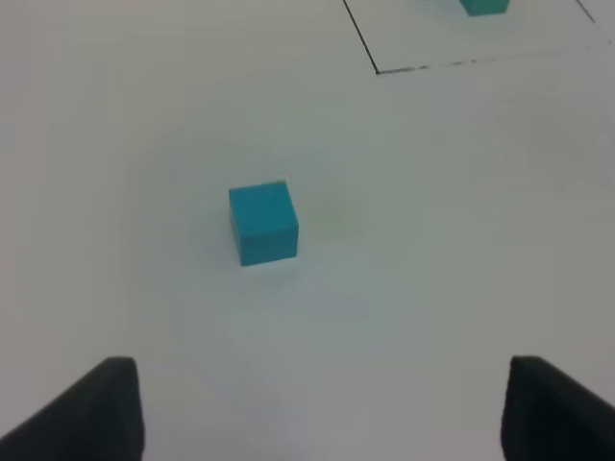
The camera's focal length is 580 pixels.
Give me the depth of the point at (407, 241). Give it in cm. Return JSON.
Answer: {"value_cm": 41.1}
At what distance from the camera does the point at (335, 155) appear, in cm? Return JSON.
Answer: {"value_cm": 45.5}
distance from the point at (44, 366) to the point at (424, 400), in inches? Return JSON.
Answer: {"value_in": 8.7}
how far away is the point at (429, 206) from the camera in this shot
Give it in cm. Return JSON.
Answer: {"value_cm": 43.1}
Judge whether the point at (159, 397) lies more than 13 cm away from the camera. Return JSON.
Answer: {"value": true}
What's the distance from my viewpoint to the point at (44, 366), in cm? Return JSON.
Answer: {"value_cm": 33.7}
